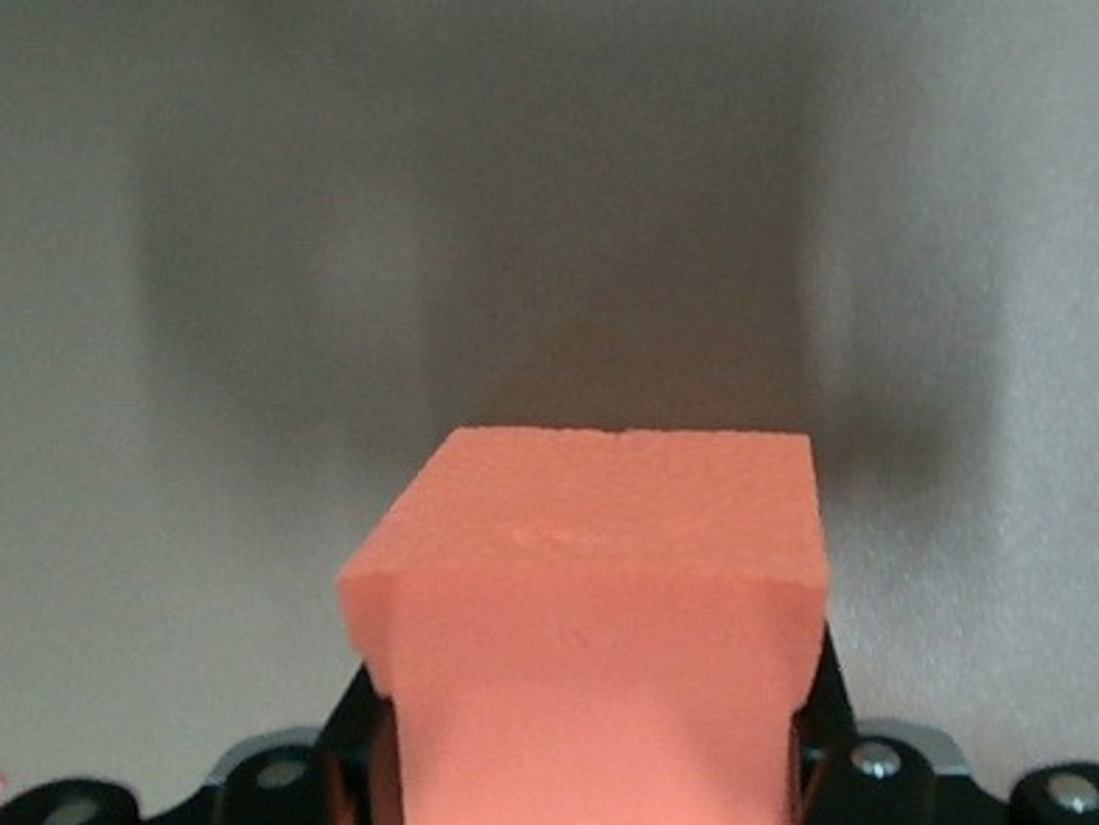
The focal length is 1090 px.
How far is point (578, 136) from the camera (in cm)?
17.7
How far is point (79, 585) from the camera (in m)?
0.191
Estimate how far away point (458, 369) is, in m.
0.182
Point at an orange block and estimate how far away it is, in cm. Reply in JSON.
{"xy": [581, 613], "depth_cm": 12.2}
